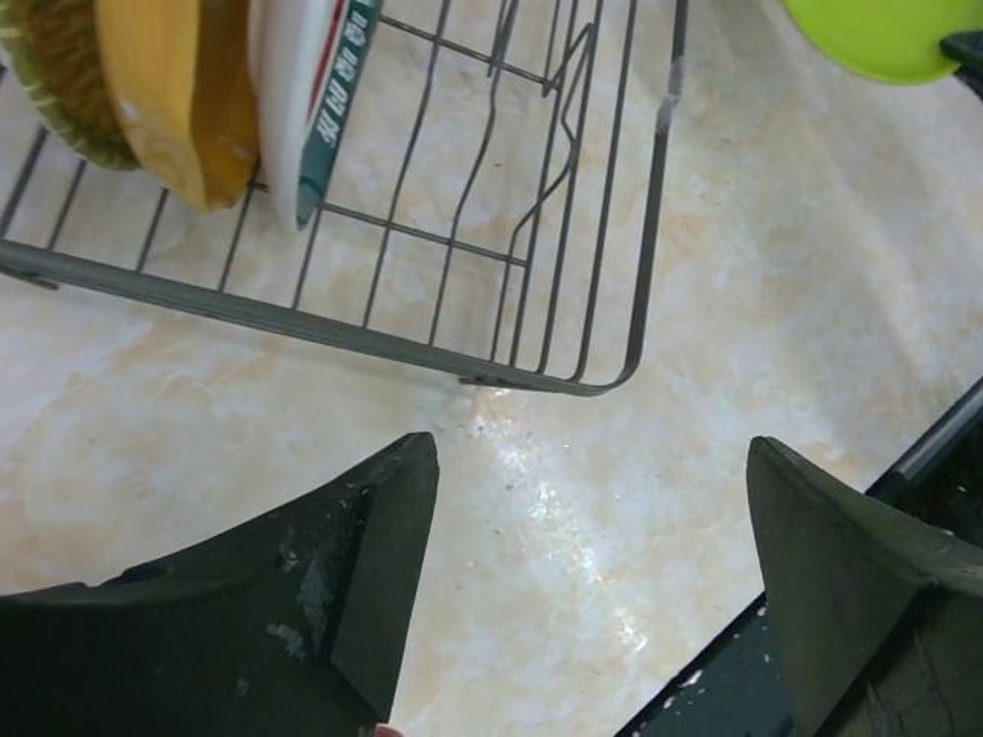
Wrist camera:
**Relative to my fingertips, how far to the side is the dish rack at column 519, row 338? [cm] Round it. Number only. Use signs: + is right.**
-4

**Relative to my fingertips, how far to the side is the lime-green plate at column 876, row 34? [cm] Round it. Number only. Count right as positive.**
+16

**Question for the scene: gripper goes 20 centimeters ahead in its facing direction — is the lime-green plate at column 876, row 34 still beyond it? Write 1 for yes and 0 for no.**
1

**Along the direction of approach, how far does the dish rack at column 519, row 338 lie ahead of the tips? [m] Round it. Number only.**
0.16

